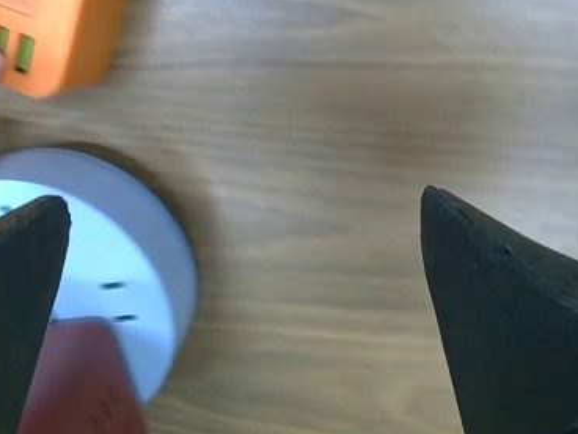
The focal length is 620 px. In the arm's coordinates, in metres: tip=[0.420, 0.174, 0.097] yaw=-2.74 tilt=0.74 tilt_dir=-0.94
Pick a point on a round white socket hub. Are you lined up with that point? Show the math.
Round white socket hub: at (129, 274)
Where the gripper would land if lowered vertically: (290, 150)
Error right in the picture ≈ -0.046 m
Error up in the picture ≈ -0.035 m
Picture right, in the arm's axes = (cos(yaw), sin(yaw)) = (cos(-2.74), sin(-2.74)) = (-0.920, -0.391)
Picture up, in the arm's axes = (-sin(yaw), cos(yaw)) = (0.391, -0.920)
Move = error right × picture right + error up × picture up = -0.046 × (-0.920, -0.391) + (-0.035) × (0.391, -0.920) = (0.029, 0.050) m
Goal = tip + move = (0.420, 0.174) + (0.029, 0.050) = (0.449, 0.224) m
Length of the move = √(0.029² + 0.050²) = 0.058 m
Lined up (within 0.02 m)? 0.058 ≥ 0.02, so no
